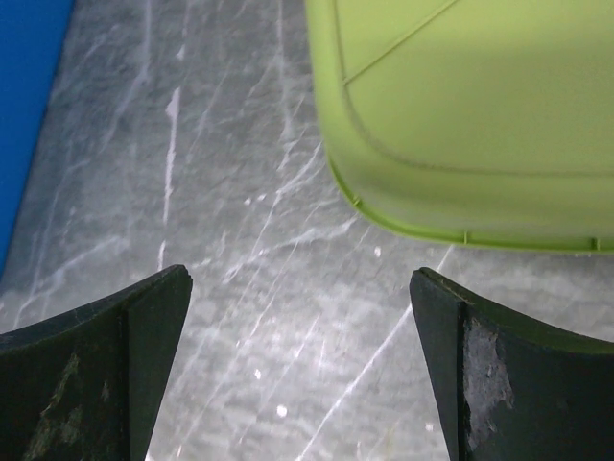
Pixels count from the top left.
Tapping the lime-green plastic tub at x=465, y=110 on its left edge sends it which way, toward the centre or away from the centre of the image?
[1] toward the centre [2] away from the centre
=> [2]
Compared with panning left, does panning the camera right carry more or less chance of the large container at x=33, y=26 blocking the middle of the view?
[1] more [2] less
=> [2]
